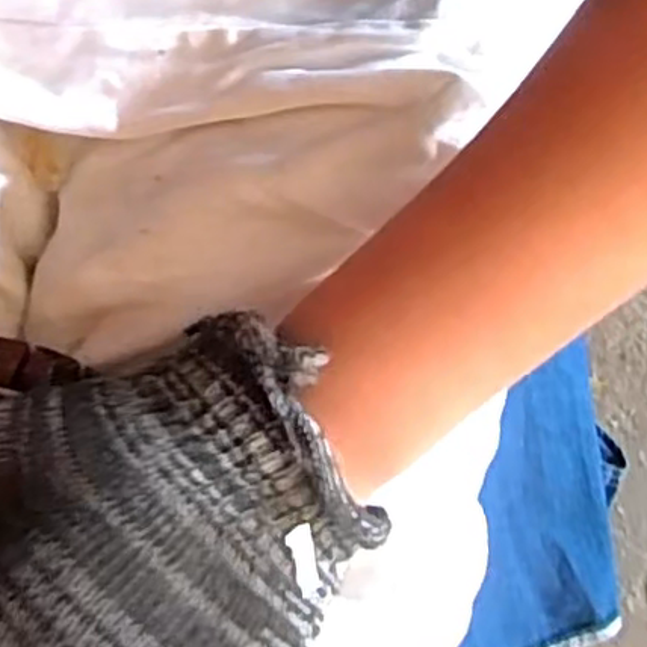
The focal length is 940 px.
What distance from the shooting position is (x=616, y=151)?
0.22 m

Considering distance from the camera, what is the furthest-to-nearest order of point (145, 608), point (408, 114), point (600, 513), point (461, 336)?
point (600, 513)
point (408, 114)
point (461, 336)
point (145, 608)

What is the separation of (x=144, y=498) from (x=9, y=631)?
0.04 meters

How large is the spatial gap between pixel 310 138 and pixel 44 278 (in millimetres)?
99

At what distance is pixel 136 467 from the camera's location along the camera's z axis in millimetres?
225

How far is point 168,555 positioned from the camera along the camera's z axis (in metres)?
0.21

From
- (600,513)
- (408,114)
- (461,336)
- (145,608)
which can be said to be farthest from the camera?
(600,513)

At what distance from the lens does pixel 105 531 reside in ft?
0.70

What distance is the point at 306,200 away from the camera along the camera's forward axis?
280 mm

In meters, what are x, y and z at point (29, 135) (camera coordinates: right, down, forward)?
(-0.102, -0.066, 0.326)

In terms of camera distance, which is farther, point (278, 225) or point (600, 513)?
point (600, 513)

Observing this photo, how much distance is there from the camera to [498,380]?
0.797 feet

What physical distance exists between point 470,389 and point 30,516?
0.11 meters

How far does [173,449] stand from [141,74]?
14.0 centimetres

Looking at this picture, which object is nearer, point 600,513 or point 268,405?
point 268,405

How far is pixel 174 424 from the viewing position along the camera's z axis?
23.2 cm

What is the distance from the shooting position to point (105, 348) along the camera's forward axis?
29.7 cm

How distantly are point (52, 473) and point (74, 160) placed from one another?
0.458ft

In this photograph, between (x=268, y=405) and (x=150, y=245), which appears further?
(x=150, y=245)

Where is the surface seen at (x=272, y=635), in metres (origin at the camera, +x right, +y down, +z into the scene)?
(-0.012, 0.073, 0.231)

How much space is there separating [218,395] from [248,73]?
116 millimetres

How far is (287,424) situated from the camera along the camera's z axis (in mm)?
230

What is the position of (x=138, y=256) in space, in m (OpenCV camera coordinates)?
(-0.056, -0.021, 0.289)
